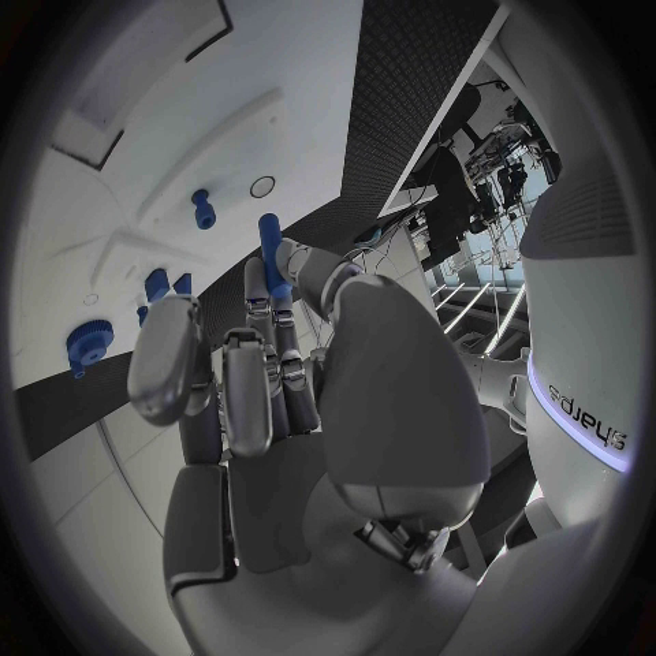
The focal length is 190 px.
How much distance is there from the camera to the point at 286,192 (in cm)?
15.8

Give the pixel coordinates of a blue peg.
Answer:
(269,246)

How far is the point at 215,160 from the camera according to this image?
8.3 centimetres

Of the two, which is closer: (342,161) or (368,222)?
(342,161)

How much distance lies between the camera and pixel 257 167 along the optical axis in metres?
0.110

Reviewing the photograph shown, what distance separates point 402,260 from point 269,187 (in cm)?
128.3

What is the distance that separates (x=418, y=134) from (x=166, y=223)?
27.6 centimetres

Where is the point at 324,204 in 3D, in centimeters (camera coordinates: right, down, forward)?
(0.2, -13.0, 22.6)

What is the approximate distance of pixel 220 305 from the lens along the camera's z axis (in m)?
0.344

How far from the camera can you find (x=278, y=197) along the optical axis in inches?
6.22

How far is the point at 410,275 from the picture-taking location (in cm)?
124.3

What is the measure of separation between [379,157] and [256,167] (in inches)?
6.37

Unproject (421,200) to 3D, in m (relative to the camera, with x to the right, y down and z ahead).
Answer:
(0.336, -0.345, 0.524)

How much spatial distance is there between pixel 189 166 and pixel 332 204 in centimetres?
20.9

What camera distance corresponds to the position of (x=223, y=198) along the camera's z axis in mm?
116

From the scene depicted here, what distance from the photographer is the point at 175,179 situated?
0.074 meters

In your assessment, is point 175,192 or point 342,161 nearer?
point 175,192

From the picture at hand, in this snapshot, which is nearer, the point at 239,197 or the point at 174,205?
the point at 174,205
